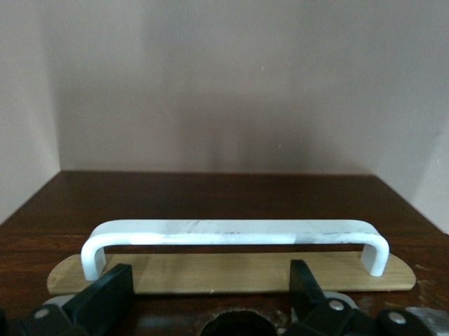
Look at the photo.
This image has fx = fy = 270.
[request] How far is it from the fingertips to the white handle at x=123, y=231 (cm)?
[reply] 5.8 centimetres
